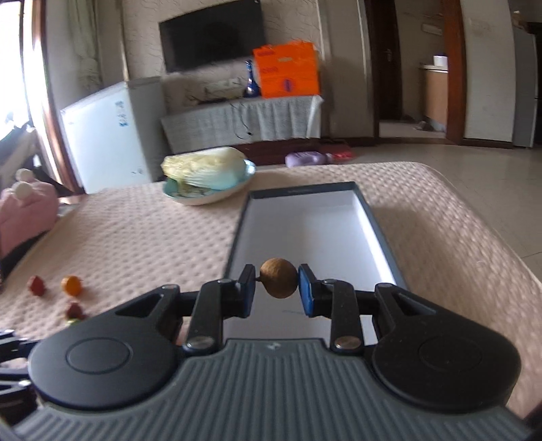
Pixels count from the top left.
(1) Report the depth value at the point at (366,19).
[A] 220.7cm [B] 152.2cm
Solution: B
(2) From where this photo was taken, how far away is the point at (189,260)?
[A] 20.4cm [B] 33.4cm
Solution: B
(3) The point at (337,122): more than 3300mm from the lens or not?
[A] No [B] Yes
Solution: A
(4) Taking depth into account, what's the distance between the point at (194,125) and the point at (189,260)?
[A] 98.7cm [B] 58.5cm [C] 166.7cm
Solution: C
